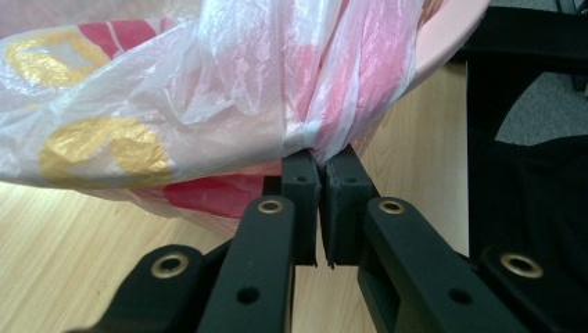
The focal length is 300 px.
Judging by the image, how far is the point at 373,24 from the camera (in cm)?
11.0

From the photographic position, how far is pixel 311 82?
107 millimetres

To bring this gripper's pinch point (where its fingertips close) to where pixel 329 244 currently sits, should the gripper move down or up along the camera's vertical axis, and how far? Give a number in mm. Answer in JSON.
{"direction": "down", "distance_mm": 22}

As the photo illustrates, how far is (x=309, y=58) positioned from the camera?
0.359ft

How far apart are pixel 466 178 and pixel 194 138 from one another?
32.9 cm

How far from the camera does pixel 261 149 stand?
0.336 ft

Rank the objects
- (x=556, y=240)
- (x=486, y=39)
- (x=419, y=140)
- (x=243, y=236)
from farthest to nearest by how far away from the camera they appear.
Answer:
(x=486, y=39)
(x=419, y=140)
(x=556, y=240)
(x=243, y=236)

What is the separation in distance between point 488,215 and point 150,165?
1.157 feet

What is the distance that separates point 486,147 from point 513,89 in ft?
0.402

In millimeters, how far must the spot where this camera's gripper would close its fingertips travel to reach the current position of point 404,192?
255

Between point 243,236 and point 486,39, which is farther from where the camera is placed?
point 486,39

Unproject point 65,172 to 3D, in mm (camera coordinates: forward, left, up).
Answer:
(106, 81, -2)

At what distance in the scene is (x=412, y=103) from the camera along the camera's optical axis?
1.309 ft

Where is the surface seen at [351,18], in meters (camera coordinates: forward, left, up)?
(0.110, -0.021, 0.054)

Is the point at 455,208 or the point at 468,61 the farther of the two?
the point at 468,61

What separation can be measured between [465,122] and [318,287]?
27.3 cm

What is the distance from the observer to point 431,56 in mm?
109

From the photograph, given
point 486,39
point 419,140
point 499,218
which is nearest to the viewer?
point 499,218

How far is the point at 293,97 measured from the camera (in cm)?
10.7

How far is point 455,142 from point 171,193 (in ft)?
1.105

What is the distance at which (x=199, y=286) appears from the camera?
5.8 centimetres

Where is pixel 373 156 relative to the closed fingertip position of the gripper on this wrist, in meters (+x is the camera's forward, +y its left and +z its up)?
(0.253, -0.087, 0.015)

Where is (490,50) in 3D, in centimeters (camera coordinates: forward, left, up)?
(39.4, -25.9, 15.3)

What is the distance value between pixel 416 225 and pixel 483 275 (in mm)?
16

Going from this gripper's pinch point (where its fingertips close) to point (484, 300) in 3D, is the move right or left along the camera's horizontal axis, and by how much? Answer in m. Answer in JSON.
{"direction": "right", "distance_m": 0.022}

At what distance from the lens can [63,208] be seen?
36.1 centimetres
